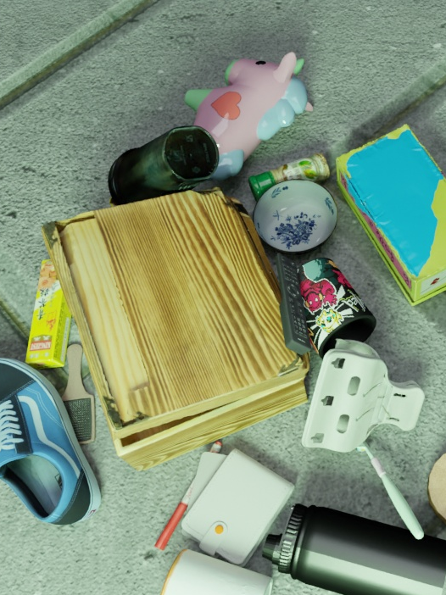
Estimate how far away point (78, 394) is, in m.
0.982
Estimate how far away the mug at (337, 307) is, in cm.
97.5
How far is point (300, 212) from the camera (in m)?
1.036
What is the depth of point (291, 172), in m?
1.069
